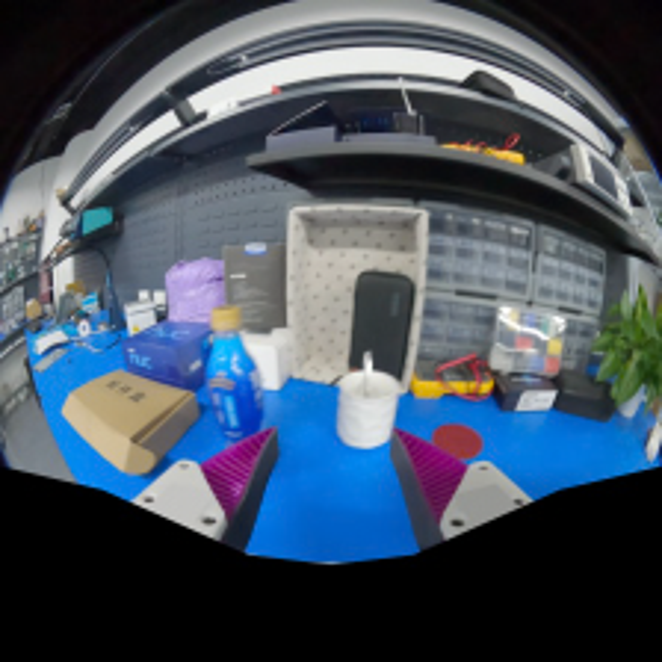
Q: Poking the white cup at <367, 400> so it drifts toward the blue plastic bottle at <231, 376>: left or right side, as the camera sees it?
A: right
Q: To touch the white cup and then the blue plastic bottle at <231, 376>, should the gripper travel to the right or left?
A: left
